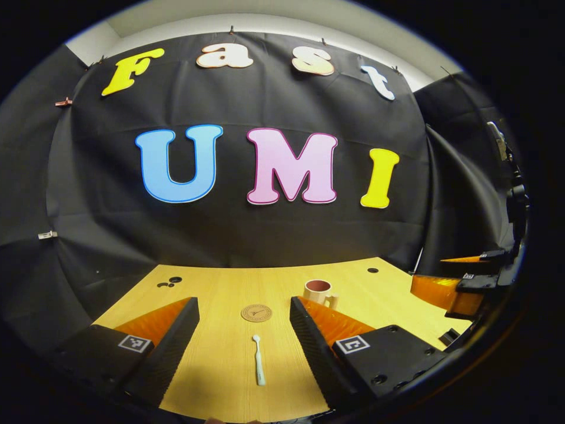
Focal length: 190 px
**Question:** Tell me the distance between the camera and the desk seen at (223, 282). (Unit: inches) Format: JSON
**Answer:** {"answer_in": 24.4}

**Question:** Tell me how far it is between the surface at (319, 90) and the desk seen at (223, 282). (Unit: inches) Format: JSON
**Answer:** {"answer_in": 37.7}

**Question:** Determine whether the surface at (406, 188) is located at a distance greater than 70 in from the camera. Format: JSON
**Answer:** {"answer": false}

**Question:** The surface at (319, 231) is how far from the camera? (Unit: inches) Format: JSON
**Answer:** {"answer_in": 30.7}

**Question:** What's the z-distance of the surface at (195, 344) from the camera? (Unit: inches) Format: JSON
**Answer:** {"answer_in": 11.7}

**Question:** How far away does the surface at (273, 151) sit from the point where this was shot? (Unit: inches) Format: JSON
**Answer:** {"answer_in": 26.0}

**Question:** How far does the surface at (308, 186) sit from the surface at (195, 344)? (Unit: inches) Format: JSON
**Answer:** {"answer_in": 27.0}

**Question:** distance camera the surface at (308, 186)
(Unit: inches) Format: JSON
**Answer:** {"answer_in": 28.4}

